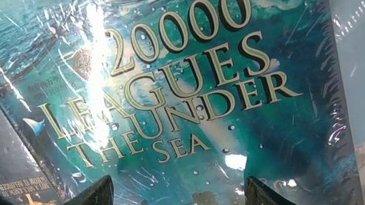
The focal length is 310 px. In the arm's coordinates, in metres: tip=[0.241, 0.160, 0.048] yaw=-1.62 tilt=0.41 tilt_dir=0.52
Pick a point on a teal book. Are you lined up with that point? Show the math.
Teal book: at (191, 90)
Where the gripper would land: (178, 180)
Offset right in the image ≈ 0.006 m
Offset up in the image ≈ 0.045 m
Image right, in the arm's axes = (cos(yaw), sin(yaw)) = (cos(-1.62), sin(-1.62)) = (-0.049, -0.999)
Image up, in the arm's axes = (-sin(yaw), cos(yaw)) = (0.999, -0.049)
Move = offset right * image right + offset up * image up = 0.006 * (-0.049, -0.999) + 0.045 * (0.999, -0.049) = (0.045, -0.008) m
Goal = tip + move = (0.241, 0.160) + (0.045, -0.008) = (0.286, 0.152) m
Length of the move = sqrt(0.045^2 + (-0.008)^2) = 0.046 m
Lined up (within 0.02 m)? 0.046 >= 0.02, so no
